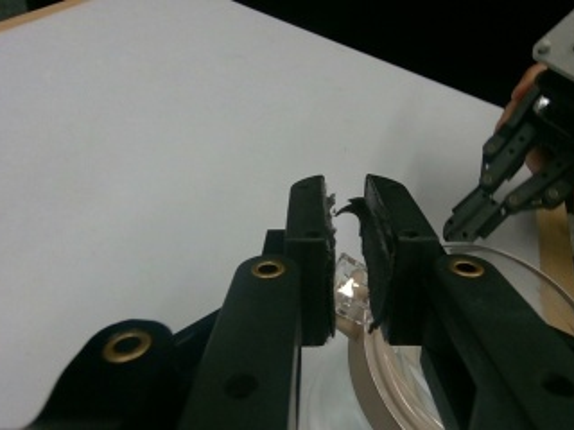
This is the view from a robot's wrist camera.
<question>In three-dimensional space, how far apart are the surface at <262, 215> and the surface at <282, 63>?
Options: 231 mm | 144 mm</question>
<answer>231 mm</answer>
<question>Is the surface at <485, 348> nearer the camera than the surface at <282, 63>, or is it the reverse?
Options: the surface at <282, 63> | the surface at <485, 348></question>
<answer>the surface at <485, 348></answer>
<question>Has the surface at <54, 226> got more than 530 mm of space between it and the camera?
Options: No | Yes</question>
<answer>No</answer>
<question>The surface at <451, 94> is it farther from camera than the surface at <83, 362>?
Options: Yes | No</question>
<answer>Yes</answer>
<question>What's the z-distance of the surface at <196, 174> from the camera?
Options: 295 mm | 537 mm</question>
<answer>295 mm</answer>
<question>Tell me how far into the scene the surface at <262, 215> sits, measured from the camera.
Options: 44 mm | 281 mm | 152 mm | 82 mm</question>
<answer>281 mm</answer>
